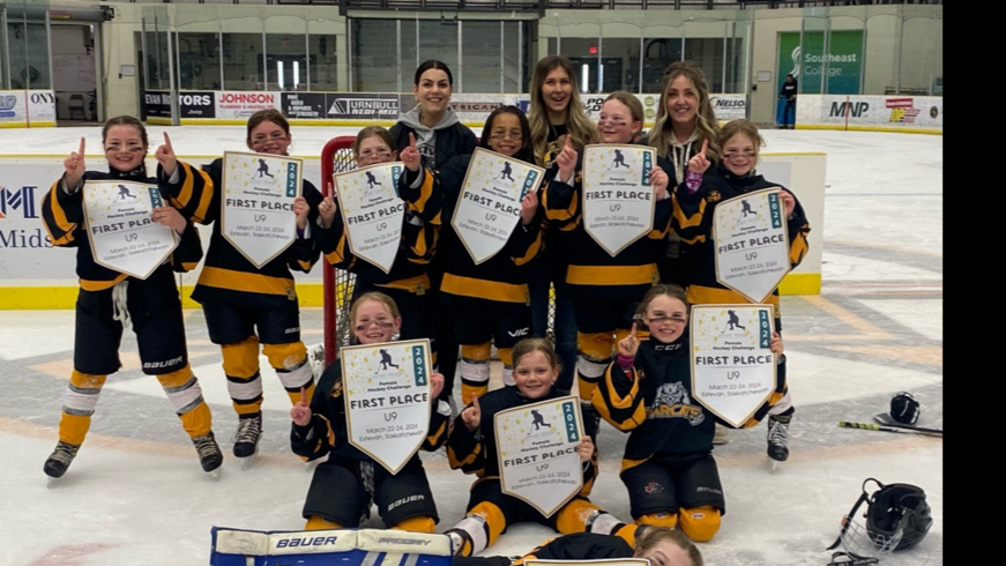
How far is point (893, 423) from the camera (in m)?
5.016
